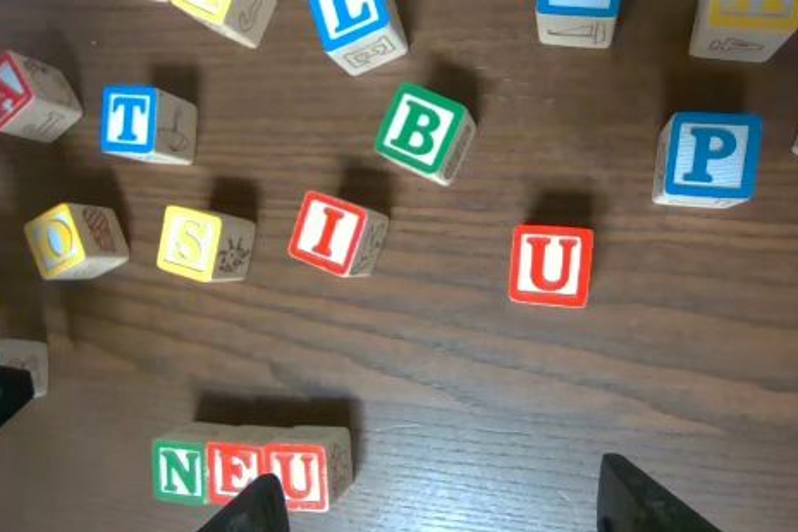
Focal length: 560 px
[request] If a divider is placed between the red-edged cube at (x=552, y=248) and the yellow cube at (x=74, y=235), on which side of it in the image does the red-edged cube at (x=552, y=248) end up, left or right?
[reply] right
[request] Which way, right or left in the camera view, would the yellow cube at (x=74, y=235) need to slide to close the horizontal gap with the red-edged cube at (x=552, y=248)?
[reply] right
